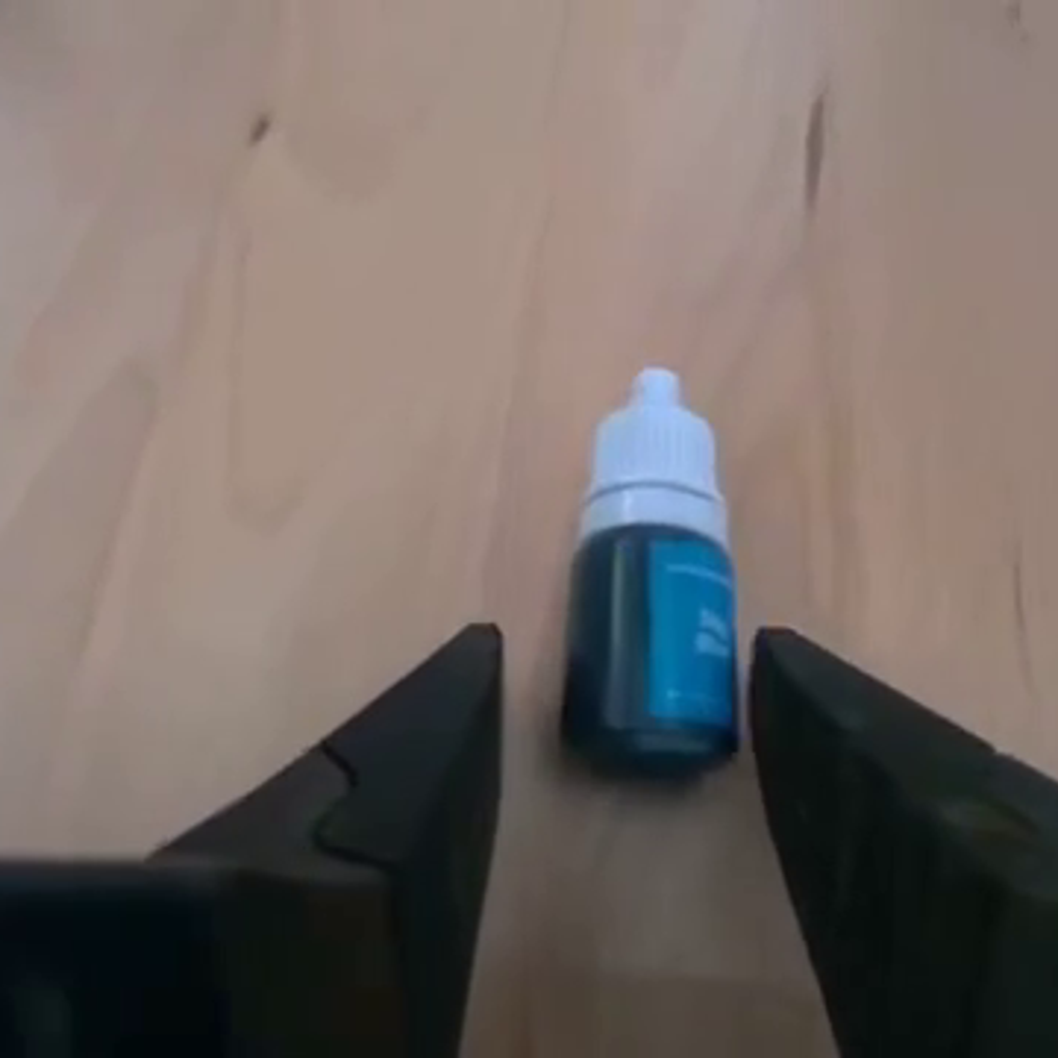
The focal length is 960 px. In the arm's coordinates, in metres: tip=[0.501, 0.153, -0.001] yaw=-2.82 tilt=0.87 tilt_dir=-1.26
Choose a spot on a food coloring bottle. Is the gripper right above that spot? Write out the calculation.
Food coloring bottle: pixel (653, 601)
Spot straight below the gripper: (634, 693)
Gap right in the image ≈ 0.000 m
Gap up in the image ≈ 0.004 m
Image right, in the arm's axes = (cos(yaw), sin(yaw)) = (cos(-2.82), sin(-2.82)) = (-0.949, -0.316)
Image up, in the arm's axes = (-sin(yaw), cos(yaw)) = (0.316, -0.949)
Move = gap right × image right + gap up × image up = 0.000 × (-0.949, -0.316) + 0.004 × (0.316, -0.949) = (0.001, -0.004) m
New position = tip + move = (0.501, 0.153) + (0.001, -0.004) = (0.502, 0.149) m
Distance to move = √(0.001² + (-0.004)²) = 0.004 m
Lined up (within 0.02 m)? 0.004 < 0.02, so yes
